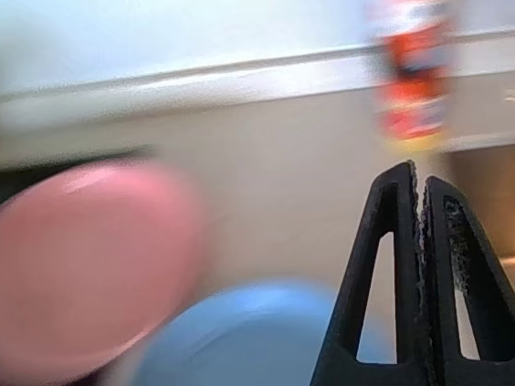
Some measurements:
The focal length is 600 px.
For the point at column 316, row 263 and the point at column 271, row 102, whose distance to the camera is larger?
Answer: the point at column 271, row 102
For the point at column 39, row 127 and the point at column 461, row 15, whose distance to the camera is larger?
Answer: the point at column 39, row 127
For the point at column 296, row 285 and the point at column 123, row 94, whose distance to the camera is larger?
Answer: the point at column 123, row 94
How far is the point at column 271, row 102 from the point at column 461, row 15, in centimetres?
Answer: 21.7 cm
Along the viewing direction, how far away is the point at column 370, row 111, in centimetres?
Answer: 60.5 cm
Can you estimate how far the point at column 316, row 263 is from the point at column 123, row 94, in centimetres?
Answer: 29.9 cm
